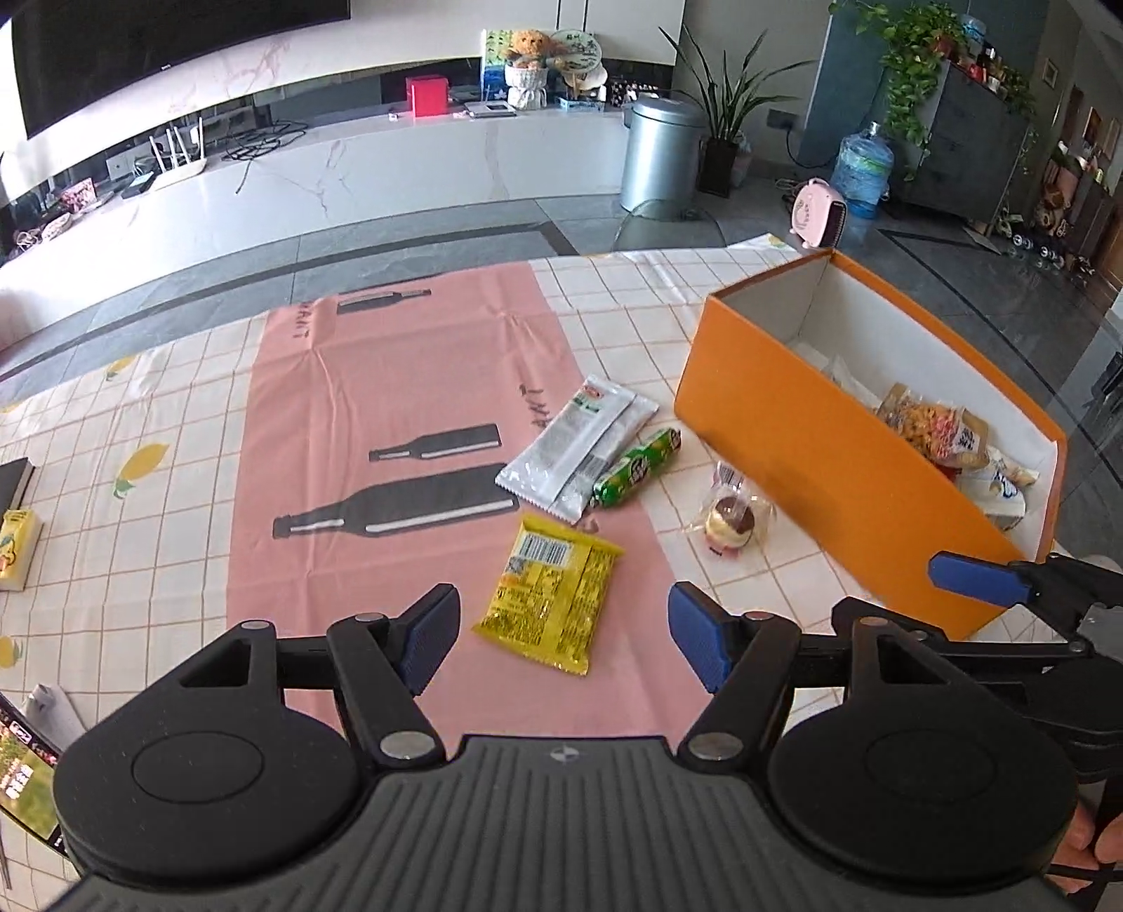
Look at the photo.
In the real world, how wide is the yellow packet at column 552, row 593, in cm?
6.3 centimeters.
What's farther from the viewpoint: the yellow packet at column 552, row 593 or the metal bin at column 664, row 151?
The metal bin.
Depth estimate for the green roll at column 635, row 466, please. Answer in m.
0.360 meters.
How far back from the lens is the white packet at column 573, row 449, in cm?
37.9 centimeters.
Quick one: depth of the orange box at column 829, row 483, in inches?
12.7 inches.
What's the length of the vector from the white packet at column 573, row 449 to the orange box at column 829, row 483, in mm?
183 millimeters.
